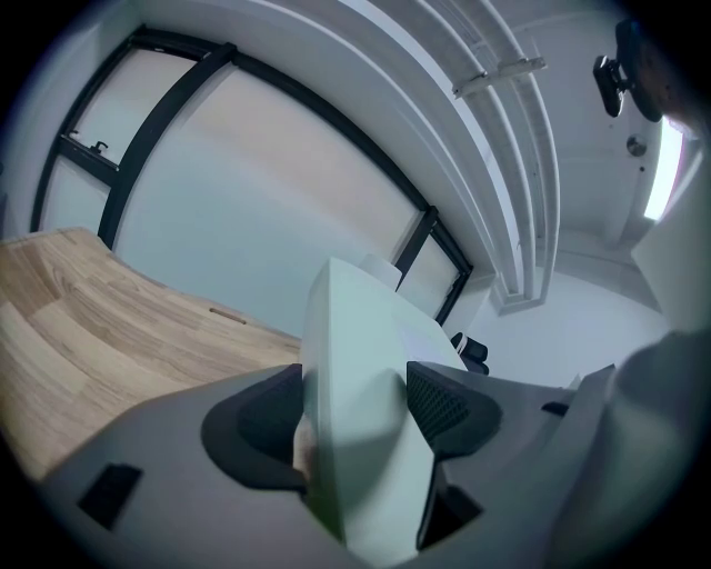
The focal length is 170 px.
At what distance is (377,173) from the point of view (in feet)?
2.981

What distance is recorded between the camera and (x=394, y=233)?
108.6cm

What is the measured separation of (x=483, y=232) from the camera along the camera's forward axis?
1.043 m

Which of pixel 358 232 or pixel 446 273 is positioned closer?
pixel 358 232

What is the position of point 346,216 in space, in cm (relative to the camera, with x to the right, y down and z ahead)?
(-5.5, -38.7, 90.5)

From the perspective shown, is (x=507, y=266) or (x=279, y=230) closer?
(x=279, y=230)

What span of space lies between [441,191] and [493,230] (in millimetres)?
689

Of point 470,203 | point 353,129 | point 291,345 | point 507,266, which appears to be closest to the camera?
point 291,345

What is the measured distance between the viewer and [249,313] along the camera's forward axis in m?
0.810

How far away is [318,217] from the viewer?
33.08 inches

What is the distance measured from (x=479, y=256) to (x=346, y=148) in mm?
1336

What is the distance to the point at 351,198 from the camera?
2.914 ft

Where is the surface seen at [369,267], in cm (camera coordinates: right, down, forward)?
(3.3, -4.2, 40.5)

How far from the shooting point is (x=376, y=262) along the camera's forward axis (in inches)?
15.75

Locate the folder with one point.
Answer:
[357, 388]

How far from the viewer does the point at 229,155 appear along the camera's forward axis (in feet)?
1.822

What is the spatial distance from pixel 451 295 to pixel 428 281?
423 mm

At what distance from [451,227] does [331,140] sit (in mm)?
1027
